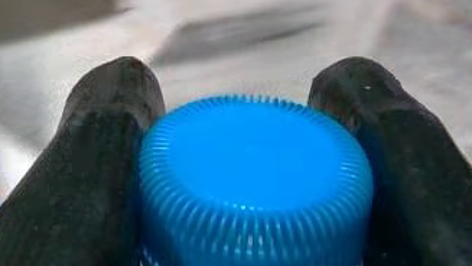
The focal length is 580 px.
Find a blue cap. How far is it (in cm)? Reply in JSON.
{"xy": [256, 187], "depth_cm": 6.6}
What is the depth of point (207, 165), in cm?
6.9
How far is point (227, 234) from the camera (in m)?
0.062
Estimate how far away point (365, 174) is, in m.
0.069
